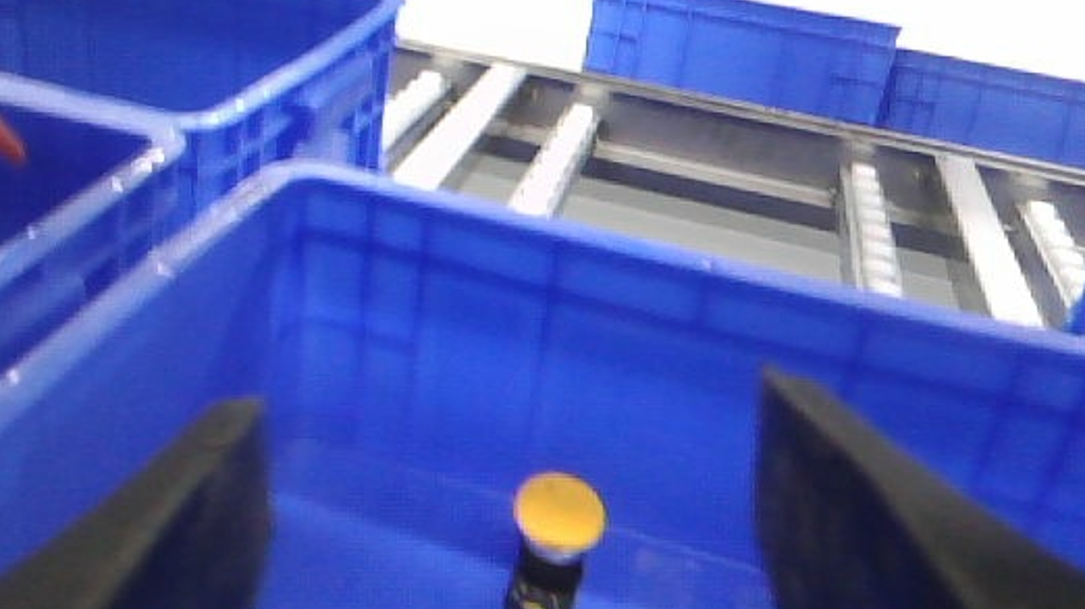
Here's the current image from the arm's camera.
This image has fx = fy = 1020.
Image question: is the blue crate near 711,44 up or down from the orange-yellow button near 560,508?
Up.
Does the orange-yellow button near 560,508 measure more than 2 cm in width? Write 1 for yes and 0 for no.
1
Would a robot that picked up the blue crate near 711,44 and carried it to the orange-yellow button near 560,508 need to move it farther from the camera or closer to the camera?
Closer.
